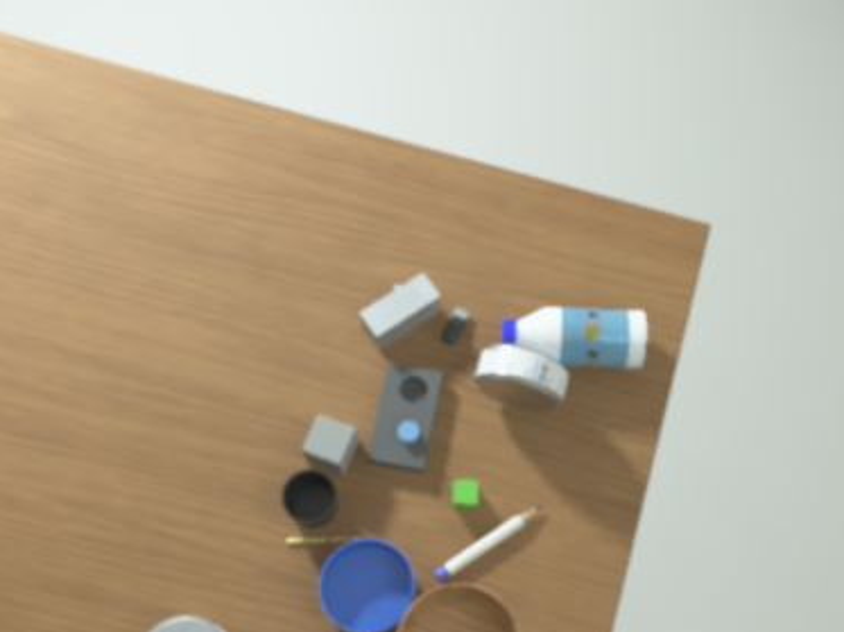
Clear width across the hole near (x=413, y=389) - 0.03 m
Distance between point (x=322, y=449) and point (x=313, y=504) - 0.06 m
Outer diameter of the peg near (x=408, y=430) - 0.02 m
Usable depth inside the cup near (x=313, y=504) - 0.04 m
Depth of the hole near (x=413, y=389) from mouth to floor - 0.01 m
